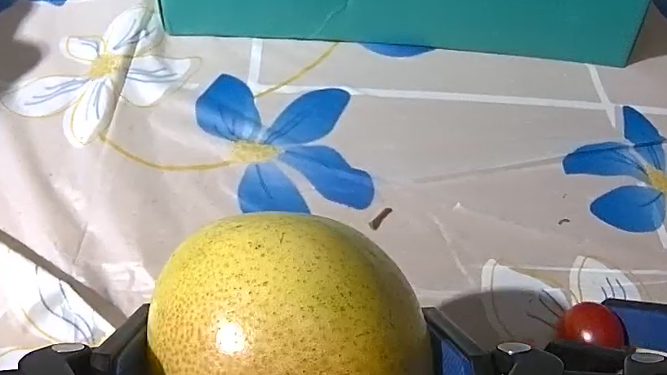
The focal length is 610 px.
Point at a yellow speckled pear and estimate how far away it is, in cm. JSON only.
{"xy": [284, 326], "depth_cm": 10.4}
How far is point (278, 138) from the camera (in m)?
0.292
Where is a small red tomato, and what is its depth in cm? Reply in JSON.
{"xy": [588, 323], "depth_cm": 19.8}
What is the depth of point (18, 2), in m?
0.379
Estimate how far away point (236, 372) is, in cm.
10.4
